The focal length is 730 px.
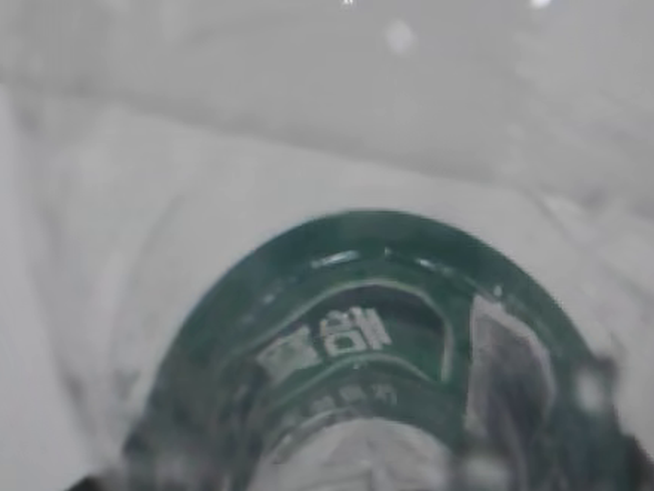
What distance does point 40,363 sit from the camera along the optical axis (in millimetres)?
326

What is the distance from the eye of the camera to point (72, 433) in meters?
0.299

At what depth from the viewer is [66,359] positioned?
344 mm

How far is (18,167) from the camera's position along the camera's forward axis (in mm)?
444

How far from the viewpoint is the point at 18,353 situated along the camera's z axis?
33.0 cm

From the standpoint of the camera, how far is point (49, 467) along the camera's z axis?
286 mm

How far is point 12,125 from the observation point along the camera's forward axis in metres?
0.482

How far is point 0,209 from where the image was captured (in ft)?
1.347
